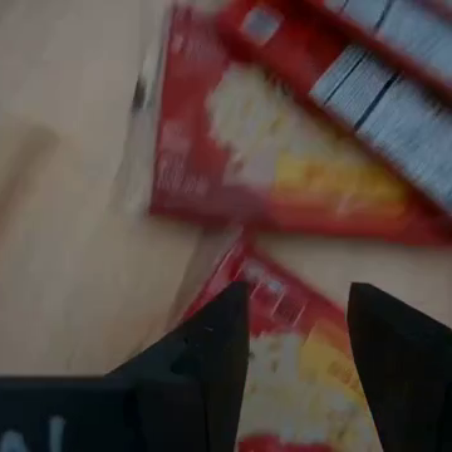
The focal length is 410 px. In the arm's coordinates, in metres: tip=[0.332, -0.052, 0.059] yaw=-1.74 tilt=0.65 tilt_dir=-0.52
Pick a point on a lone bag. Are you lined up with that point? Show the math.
Lone bag: pixel (283, 378)
Going straight down, the gripper lands at: (258, 312)
Gap right in the picture ≈ 0.010 m
Gap up in the picture ≈ -0.026 m
Picture right, in the arm's axes = (cos(yaw), sin(yaw)) = (cos(-1.74), sin(-1.74)) = (-0.168, -0.986)
Picture up, in the arm's axes = (-sin(yaw), cos(yaw)) = (0.986, -0.168)
Move = gap right * picture right + gap up * picture up = 0.010 * (-0.168, -0.986) + (-0.026) * (0.986, -0.168) = (-0.027, -0.005) m
Target = tip + move = (0.332, -0.052) + (-0.027, -0.005) = (0.305, -0.057) m
Distance to move = sqrt((-0.027)^2 + (-0.005)^2) = 0.027 m
Lined up (within 0.02 m)? 0.027 >= 0.02, so no
